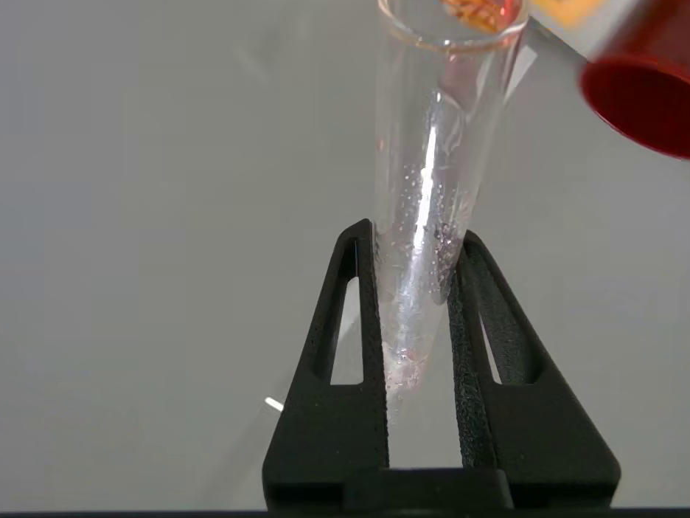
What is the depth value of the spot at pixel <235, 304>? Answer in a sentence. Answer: It's about 440 mm away.
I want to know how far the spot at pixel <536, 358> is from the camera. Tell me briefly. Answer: Roughly 85 mm.
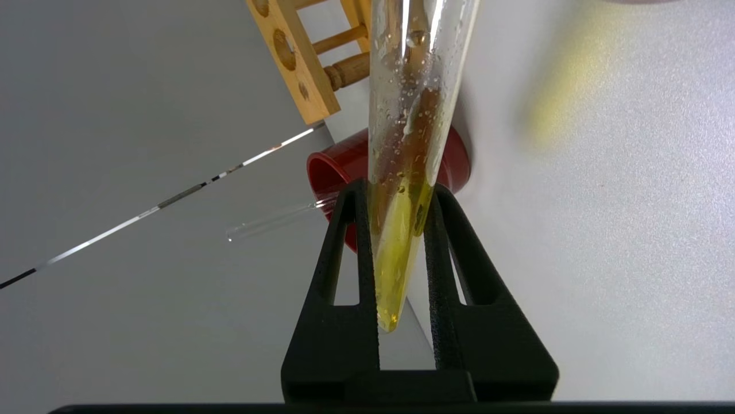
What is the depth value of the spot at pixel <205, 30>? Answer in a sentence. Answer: It's about 368 mm away.
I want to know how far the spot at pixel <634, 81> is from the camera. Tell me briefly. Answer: Roughly 152 mm.
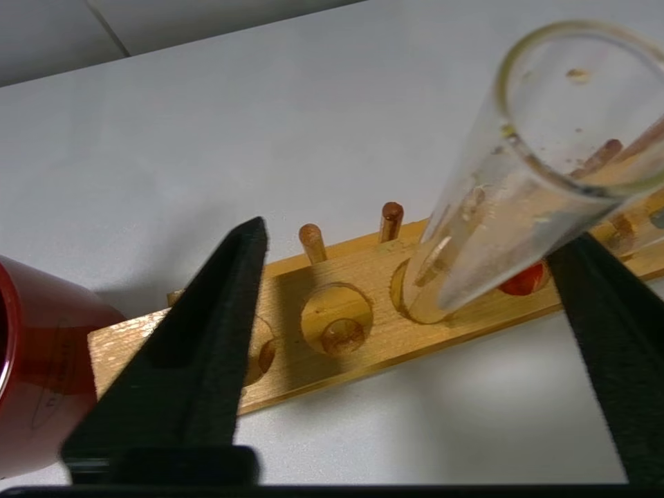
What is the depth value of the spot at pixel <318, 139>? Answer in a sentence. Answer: It's about 251 mm away.
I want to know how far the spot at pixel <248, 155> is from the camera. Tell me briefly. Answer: Roughly 251 mm.
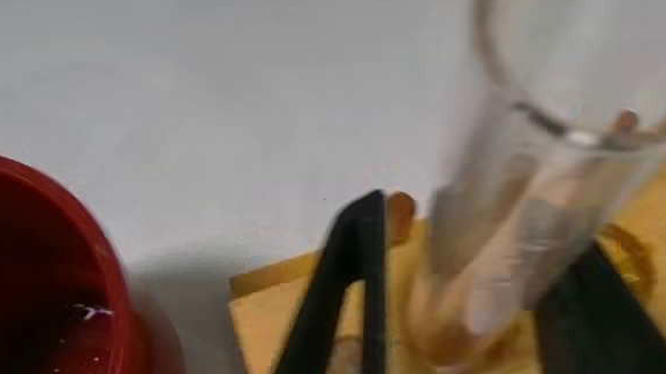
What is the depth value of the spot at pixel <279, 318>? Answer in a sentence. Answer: It's about 139 mm away.
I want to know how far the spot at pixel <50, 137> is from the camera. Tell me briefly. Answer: Roughly 257 mm.
